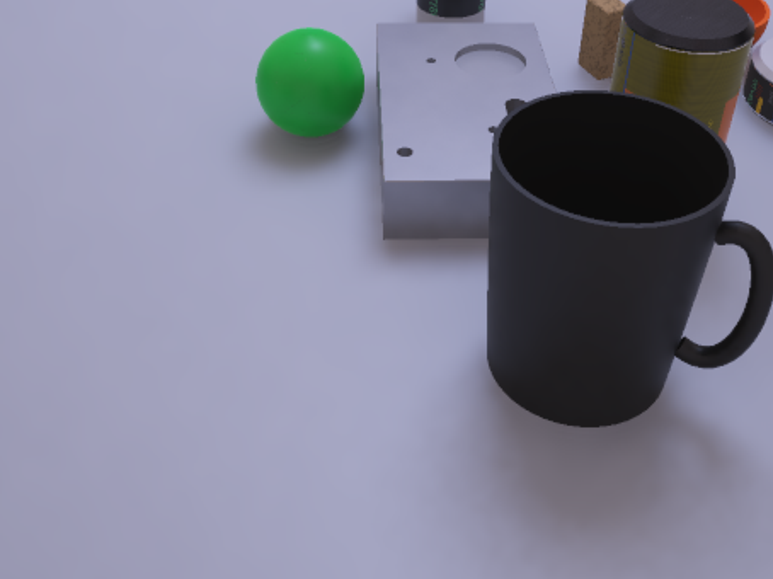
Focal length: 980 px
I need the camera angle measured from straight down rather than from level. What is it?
47°
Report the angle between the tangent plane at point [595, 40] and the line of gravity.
1°
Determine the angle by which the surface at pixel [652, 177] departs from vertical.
3°
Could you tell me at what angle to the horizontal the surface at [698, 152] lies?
88°
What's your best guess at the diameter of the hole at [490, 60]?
4.5 cm
